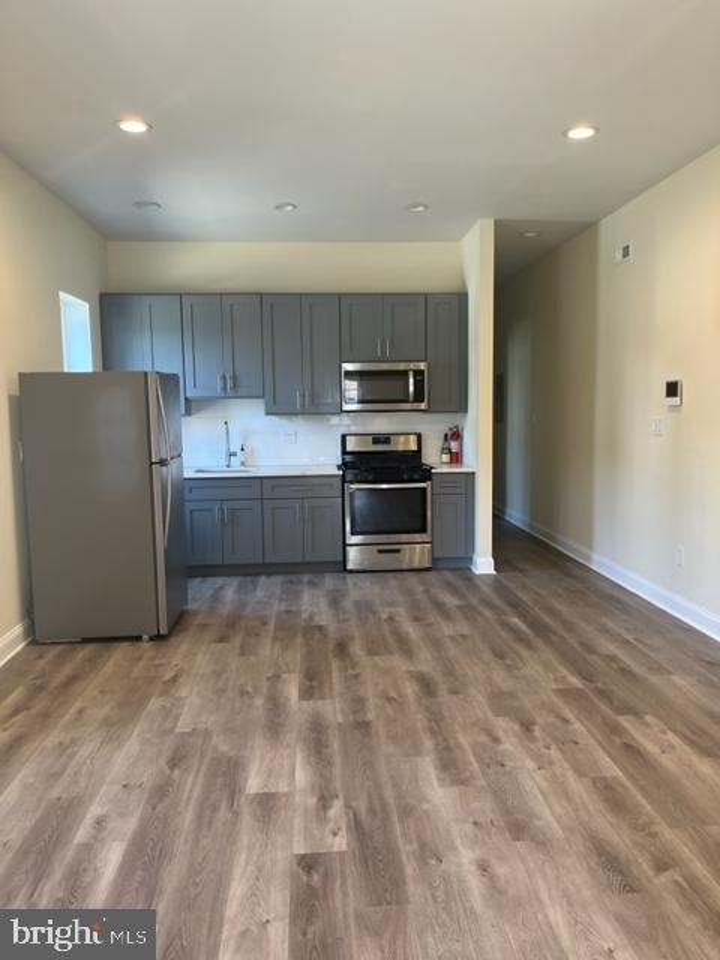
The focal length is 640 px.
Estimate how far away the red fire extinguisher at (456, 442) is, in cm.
562.9
